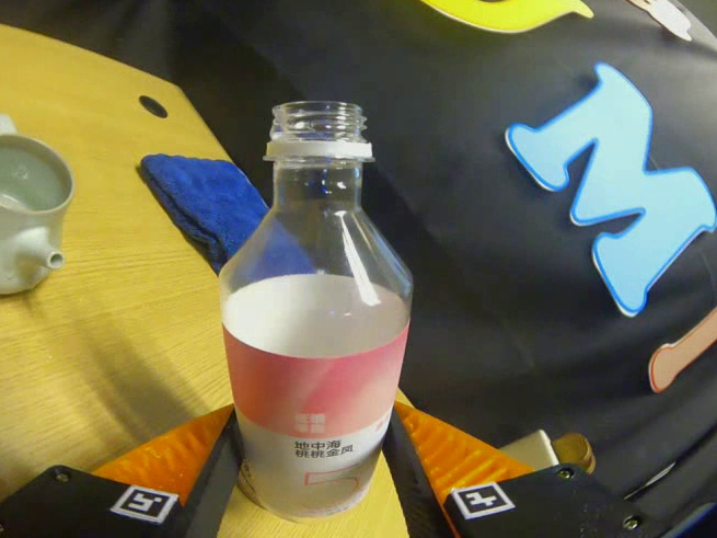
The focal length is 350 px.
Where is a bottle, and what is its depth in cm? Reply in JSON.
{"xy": [314, 277], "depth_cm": 8.5}
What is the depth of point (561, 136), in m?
0.373
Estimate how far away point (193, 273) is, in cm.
31.9
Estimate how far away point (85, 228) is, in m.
0.246
